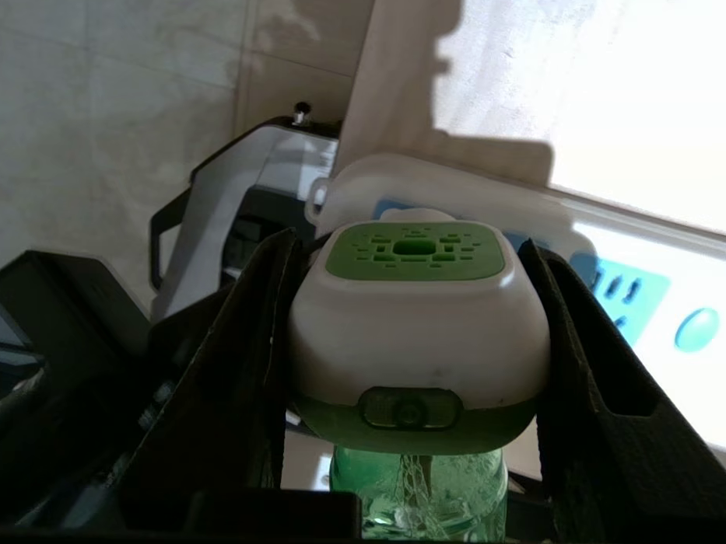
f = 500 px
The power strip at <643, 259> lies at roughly 0.170 m from the camera.
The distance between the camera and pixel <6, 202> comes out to 1.261 m.
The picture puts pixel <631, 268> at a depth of 0.172 m.
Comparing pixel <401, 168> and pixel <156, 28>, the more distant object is pixel <156, 28>.
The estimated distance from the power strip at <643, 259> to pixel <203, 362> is 0.152 m.
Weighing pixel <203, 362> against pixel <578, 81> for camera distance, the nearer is pixel <203, 362>.
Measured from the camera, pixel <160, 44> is 1.016 m away.
